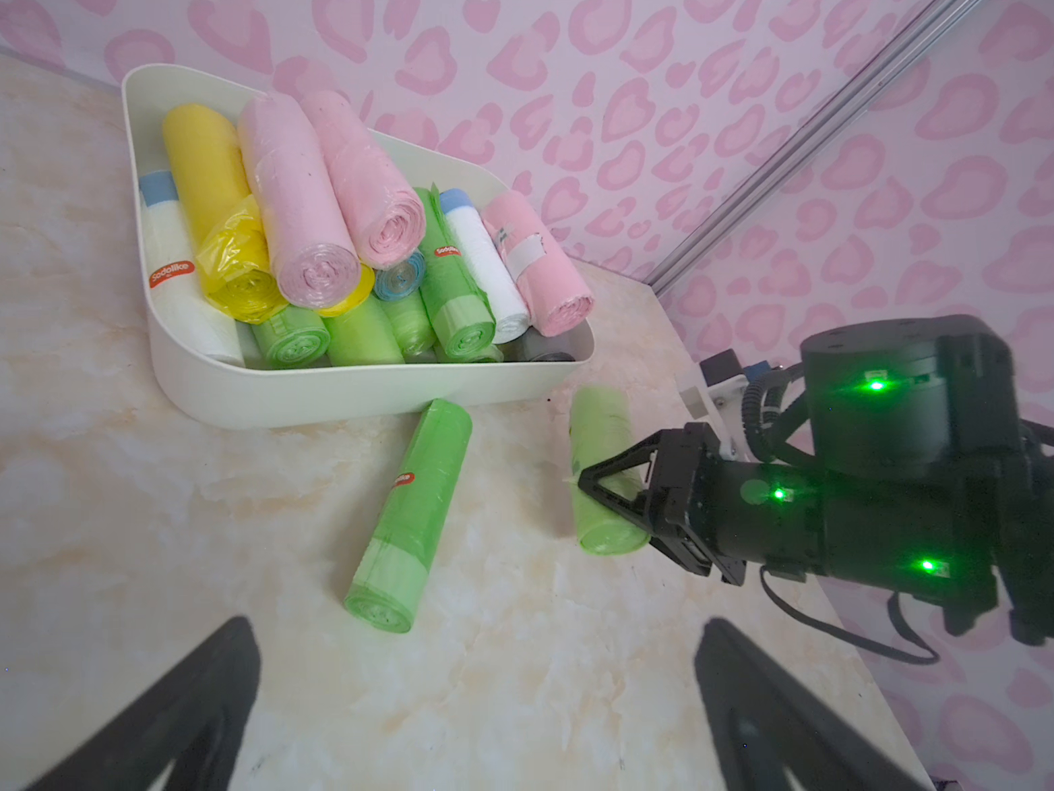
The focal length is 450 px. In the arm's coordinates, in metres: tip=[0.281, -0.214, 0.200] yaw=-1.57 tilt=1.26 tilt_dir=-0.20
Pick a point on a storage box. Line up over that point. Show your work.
Storage box: pixel (334, 394)
Where the gripper would land: (266, 740)
Error right in the picture ≈ -0.018 m (measured in the arm's xy plane; from this camera angle, the point appears right of the landing spot)
Error up in the picture ≈ 0.157 m
Picture right, in the arm's axes = (cos(yaw), sin(yaw)) = (cos(-1.57), sin(-1.57)) = (0.001, -1.000)
Picture up, in the arm's axes = (-sin(yaw), cos(yaw)) = (1.000, 0.001)
Move = error right · picture right + error up · picture up = -0.018 · (0.001, -1.000) + 0.157 · (1.000, 0.001) = (0.157, 0.018) m
Goal = tip + move = (0.281, -0.214) + (0.157, 0.018) = (0.438, -0.196) m
Distance to move = √(0.157² + 0.018²) = 0.158 m
Lined up before the move (within 0.02 m)? 0.158 ≥ 0.02, so no
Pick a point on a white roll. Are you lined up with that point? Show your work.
White roll: pixel (179, 290)
Where the gripper would land: (266, 740)
Error right in the picture ≈ -0.118 m
Error up in the picture ≈ 0.193 m
Picture right, in the arm's axes = (cos(yaw), sin(yaw)) = (cos(-1.57), sin(-1.57)) = (0.001, -1.000)
Picture up, in the arm's axes = (-sin(yaw), cos(yaw)) = (1.000, 0.001)
Move = error right · picture right + error up · picture up = -0.118 · (0.001, -1.000) + 0.193 · (1.000, 0.001) = (0.193, 0.118) m
Goal = tip + move = (0.281, -0.214) + (0.193, 0.118) = (0.474, -0.096) m
Distance to move = √(0.193² + 0.118²) = 0.226 m
Lined up (within 0.02 m)? 0.226 ≥ 0.02, so no
